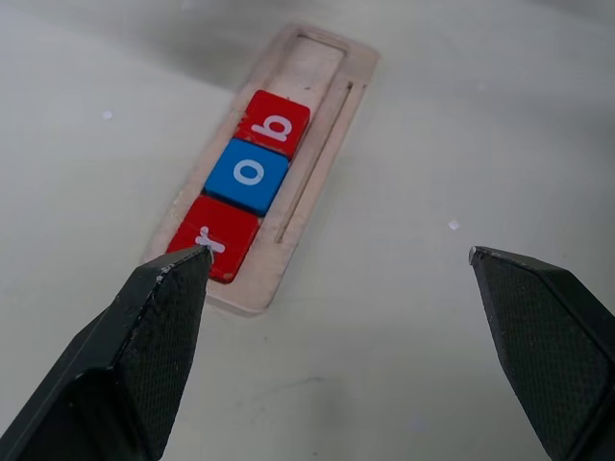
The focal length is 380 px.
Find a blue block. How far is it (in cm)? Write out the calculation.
Position in the image: (248, 173)
Edge pixels: (217, 162), (277, 189)
Span in the image = √((277 − 217)² + (189 − 162)²) = 66 px
Real span ≈ 3.0 cm
Distance from the camera = focal length × real span ÷ span in the image = 380 × 3.0 ÷ 66 = 17.3 cm
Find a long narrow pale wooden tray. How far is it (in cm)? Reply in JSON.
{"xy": [319, 69], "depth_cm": 20.9}
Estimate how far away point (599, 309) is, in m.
0.064
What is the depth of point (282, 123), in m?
0.187
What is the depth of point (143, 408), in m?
0.063
